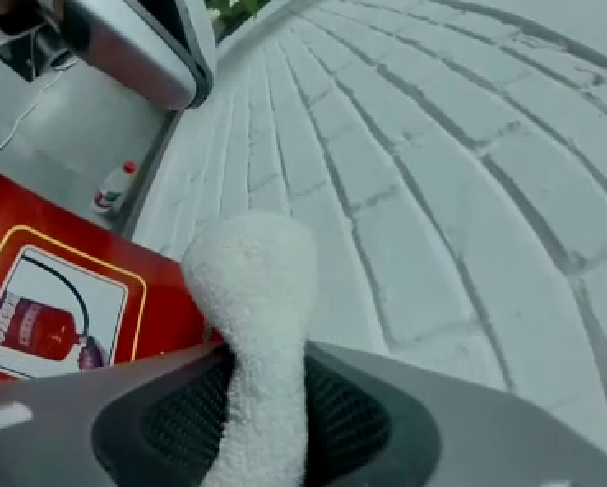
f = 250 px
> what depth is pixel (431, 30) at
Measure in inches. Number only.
10.9
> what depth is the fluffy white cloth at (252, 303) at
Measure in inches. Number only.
3.7
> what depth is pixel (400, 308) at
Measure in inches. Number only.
6.7
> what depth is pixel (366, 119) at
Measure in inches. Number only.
10.9
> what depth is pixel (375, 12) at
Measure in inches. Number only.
15.8
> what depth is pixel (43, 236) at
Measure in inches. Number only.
3.6
